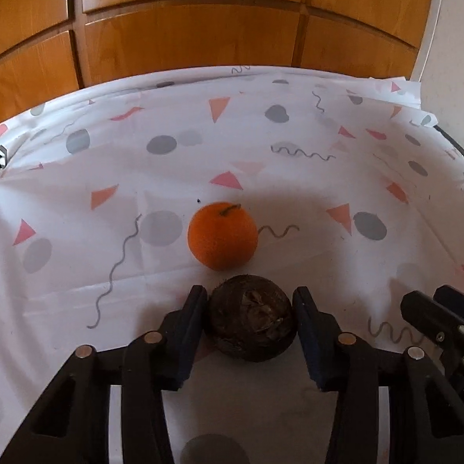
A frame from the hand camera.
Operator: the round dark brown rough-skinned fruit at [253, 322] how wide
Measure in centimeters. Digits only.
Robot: 3.9
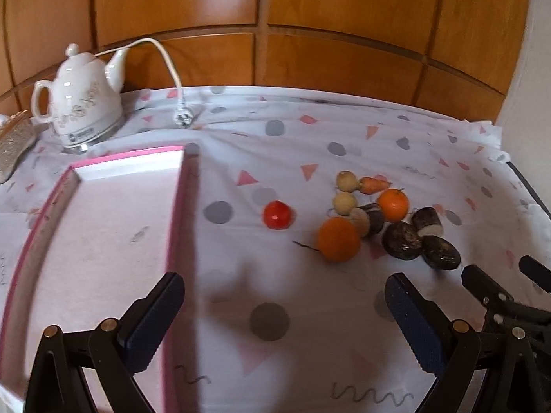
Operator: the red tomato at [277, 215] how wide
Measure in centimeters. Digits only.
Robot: 2.7
